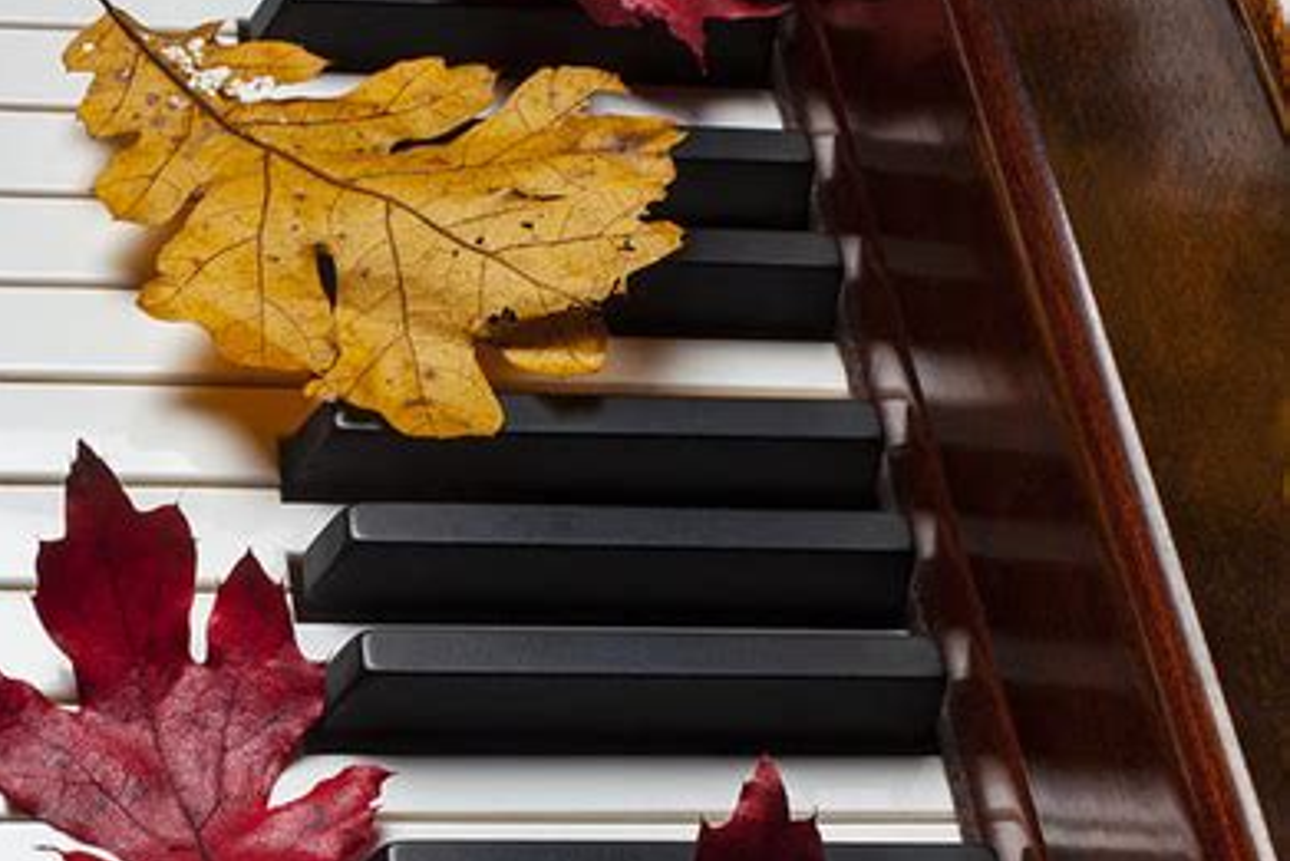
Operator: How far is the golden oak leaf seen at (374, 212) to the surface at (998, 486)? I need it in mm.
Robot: Close to 112 mm.
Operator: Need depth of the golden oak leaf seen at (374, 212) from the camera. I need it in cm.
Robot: 75.6 cm or so.
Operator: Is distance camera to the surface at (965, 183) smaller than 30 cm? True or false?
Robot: false
